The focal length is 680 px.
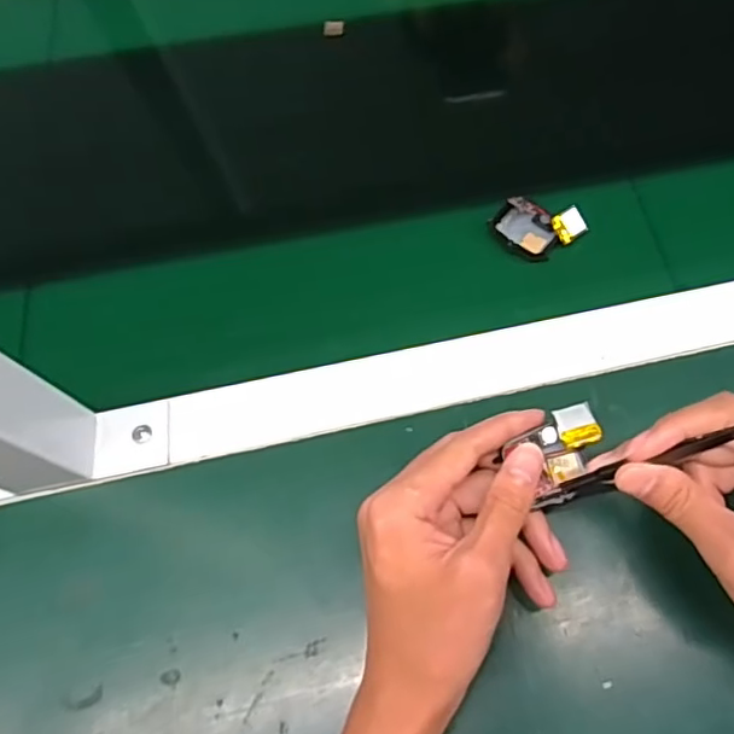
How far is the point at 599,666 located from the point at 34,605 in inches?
11.32

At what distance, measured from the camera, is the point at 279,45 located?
2.585 feet

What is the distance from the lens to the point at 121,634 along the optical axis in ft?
1.270

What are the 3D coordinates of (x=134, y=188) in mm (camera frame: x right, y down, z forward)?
(-267, -221, 852)

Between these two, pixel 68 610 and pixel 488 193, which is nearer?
pixel 68 610

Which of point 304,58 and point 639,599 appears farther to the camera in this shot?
point 304,58

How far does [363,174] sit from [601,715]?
72.3cm

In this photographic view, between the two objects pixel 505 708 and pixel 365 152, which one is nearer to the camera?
pixel 505 708

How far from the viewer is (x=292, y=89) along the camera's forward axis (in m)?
0.825

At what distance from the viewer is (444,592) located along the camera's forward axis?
0.297m

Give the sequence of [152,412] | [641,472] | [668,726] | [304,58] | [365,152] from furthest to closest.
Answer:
[365,152] > [304,58] > [152,412] > [668,726] > [641,472]

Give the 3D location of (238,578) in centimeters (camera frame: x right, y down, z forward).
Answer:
(-6.1, 10.5, 38.6)

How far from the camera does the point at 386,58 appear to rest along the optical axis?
2.727 ft

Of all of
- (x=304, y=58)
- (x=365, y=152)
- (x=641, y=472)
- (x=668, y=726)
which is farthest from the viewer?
(x=365, y=152)

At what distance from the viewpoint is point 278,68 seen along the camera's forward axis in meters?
0.805

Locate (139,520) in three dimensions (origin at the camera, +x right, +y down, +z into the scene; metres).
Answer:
(-0.115, 0.077, 0.406)

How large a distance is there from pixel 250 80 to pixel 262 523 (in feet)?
1.947

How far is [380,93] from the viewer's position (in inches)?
33.64

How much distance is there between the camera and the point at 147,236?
34.79 inches

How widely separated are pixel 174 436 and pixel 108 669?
11.5cm

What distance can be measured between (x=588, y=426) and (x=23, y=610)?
30.1 cm

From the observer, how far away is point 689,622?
1.136 ft

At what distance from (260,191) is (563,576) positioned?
2.265 ft
